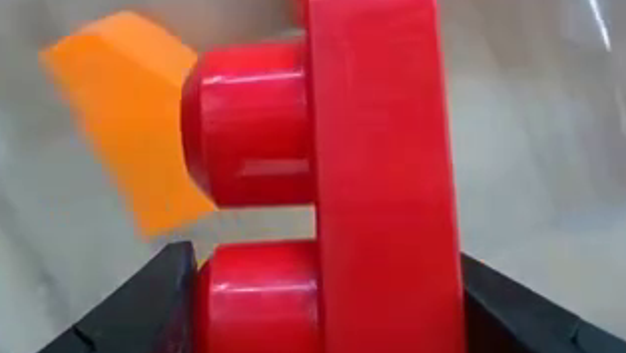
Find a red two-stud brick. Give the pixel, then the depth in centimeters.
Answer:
(371, 220), 8.6 centimeters

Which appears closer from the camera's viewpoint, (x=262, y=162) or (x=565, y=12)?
(x=262, y=162)

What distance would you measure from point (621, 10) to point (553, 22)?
1.8 centimetres

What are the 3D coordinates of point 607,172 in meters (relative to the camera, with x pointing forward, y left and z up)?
(0.211, -0.091, 0.001)

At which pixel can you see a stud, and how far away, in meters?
(260, 342), 0.089 meters

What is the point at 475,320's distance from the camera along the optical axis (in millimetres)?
83

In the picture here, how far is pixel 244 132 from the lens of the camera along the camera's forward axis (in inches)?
3.58

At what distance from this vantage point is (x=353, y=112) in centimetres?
8.6

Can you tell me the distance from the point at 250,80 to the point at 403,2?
23 mm

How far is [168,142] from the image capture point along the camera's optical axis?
0.183m

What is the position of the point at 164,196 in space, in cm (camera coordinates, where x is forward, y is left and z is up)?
(19.1, 4.4, -0.6)

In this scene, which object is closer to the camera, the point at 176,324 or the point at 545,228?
the point at 176,324

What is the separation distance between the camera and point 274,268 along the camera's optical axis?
9.3 cm

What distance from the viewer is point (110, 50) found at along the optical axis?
0.177 meters

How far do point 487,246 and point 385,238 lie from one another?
14.8 centimetres

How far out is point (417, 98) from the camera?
0.282 ft

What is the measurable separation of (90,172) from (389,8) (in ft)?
0.554

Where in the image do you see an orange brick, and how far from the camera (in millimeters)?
(122, 112), 182 millimeters

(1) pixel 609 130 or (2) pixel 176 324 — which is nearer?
(2) pixel 176 324

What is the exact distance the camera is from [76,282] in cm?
24.6
